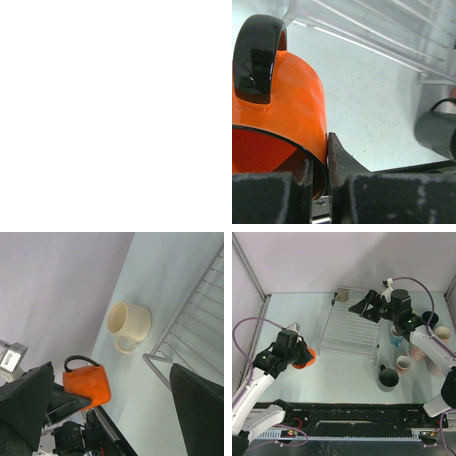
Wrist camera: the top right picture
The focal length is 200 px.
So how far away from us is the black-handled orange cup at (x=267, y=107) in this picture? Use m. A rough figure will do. 0.09m.
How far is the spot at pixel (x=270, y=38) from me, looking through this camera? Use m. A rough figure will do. 0.08m.
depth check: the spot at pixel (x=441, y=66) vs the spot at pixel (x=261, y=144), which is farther The spot at pixel (x=441, y=66).
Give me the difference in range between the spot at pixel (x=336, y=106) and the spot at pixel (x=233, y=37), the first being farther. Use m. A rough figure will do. 0.10m.
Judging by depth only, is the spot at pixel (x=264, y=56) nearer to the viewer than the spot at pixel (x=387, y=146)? Yep.
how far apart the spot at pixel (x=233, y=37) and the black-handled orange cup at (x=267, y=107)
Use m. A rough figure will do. 0.22m.
